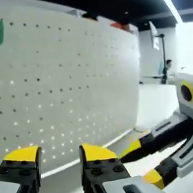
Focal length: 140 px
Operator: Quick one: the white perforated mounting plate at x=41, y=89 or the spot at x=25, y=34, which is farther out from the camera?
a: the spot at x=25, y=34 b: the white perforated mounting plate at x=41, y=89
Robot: b: the white perforated mounting plate at x=41, y=89
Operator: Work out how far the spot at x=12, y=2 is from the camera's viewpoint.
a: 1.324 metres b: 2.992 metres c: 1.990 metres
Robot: c: 1.990 metres
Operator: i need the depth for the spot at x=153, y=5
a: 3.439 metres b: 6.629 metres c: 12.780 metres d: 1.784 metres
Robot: a: 3.439 metres
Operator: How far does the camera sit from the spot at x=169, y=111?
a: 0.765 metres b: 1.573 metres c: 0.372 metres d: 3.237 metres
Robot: a: 0.765 metres
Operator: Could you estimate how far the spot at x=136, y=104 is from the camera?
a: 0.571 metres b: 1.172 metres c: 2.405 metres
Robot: a: 0.571 metres
